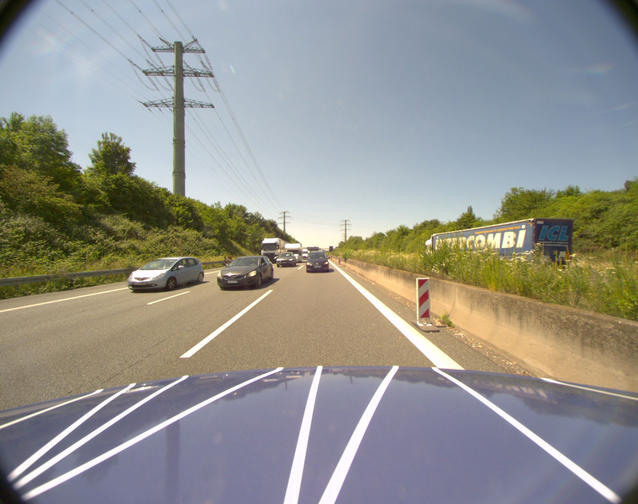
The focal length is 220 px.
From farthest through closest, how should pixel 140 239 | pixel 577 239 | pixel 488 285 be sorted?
pixel 140 239 → pixel 577 239 → pixel 488 285

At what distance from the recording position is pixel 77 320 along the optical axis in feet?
19.8

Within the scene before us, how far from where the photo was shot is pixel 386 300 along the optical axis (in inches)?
293

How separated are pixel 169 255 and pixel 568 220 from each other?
33.1m

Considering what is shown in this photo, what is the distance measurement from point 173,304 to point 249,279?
9.32 feet

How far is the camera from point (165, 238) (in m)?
27.3

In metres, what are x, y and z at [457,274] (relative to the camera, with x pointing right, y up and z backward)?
(3.45, -0.50, -5.63)

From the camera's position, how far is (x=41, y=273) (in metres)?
10.9

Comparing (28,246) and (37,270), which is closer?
(37,270)

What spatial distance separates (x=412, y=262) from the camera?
787 centimetres

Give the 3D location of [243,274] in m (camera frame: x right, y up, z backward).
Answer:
(-3.26, -0.86, -9.52)

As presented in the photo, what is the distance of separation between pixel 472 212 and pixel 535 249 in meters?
33.9

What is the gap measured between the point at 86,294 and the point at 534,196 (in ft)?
156

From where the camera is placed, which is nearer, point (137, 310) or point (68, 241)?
point (137, 310)

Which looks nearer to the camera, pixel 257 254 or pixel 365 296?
pixel 365 296

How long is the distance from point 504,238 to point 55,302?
26.6m

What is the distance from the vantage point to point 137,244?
72.7 feet

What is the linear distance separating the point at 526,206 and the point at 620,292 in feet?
133

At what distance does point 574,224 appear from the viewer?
1310 cm

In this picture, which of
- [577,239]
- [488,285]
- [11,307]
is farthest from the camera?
[577,239]

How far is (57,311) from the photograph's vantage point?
280 inches

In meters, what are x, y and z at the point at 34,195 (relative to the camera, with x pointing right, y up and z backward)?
(-19.99, 4.09, -15.66)

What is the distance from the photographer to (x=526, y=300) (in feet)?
10.7
